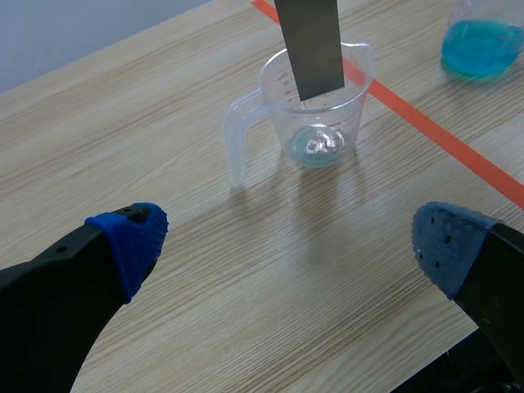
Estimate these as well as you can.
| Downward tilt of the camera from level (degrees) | 55 |
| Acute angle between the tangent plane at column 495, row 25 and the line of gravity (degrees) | 8 |
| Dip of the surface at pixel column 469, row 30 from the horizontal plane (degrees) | 87 |
